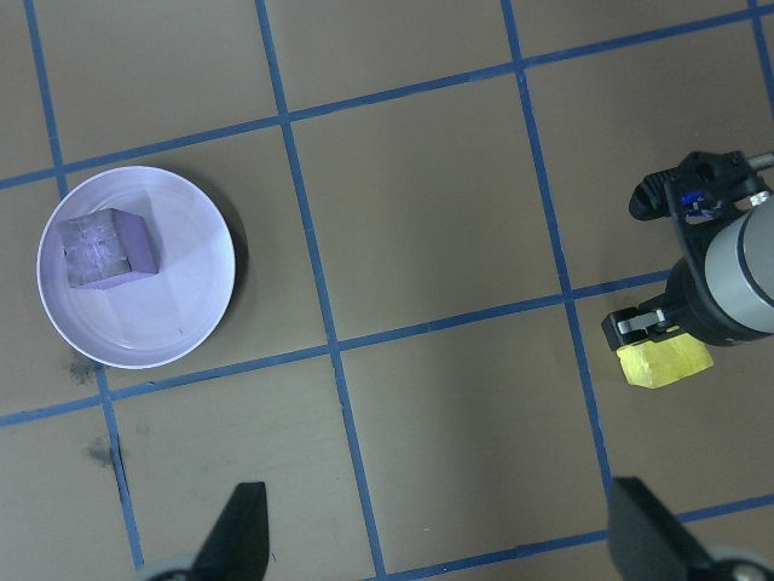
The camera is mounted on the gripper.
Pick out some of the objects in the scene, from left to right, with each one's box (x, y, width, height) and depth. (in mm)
white plate: [37, 166, 198, 203]; 568 mm
purple block: [56, 208, 102, 81]; 513 mm
yellow block: [617, 333, 97, 56]; 496 mm

